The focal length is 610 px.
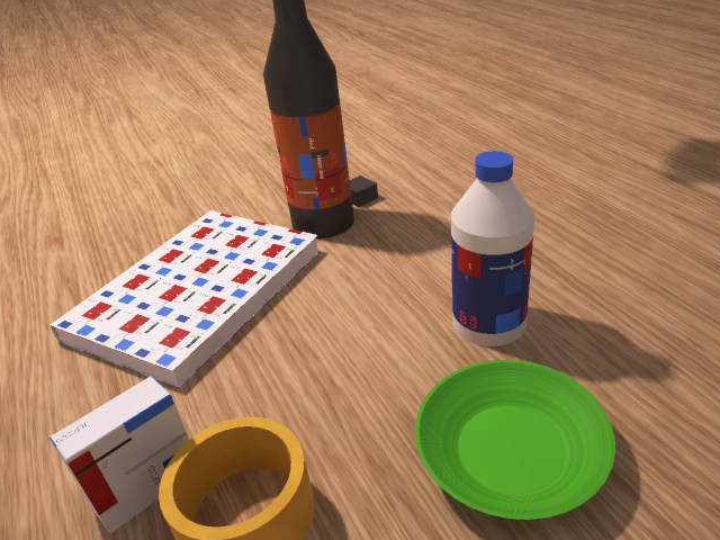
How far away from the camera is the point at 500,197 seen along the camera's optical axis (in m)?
0.471

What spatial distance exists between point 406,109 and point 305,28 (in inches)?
17.47

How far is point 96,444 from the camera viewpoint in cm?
39.7

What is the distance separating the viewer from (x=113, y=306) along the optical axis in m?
0.612

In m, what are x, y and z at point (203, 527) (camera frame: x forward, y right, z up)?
(0.375, -0.094, -0.155)

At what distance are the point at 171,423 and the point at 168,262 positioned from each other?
0.889 feet

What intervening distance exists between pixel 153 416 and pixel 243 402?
0.109 meters

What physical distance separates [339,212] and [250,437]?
0.327 m

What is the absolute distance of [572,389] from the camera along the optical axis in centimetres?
46.2

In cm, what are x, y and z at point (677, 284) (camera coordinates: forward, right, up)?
(58.3, 31.8, -1.4)

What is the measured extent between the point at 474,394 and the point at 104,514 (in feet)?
0.909

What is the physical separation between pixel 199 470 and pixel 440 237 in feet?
1.226

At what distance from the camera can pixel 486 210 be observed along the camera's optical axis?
474 mm

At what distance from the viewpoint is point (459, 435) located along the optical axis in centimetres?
46.0

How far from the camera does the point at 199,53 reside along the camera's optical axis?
1.411 metres

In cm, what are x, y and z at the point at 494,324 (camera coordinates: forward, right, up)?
(52.5, 11.9, -4.8)

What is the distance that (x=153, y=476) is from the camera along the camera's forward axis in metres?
0.440

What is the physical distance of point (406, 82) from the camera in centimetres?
113.6
